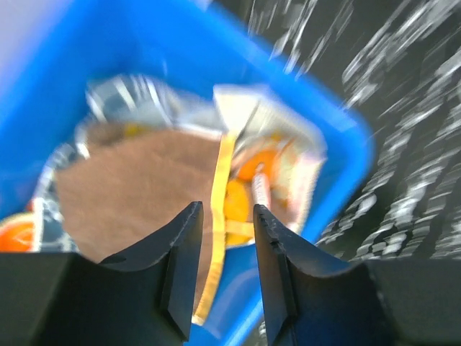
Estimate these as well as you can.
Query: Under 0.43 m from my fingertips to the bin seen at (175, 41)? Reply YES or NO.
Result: YES
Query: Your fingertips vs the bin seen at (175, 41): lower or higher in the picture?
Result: lower
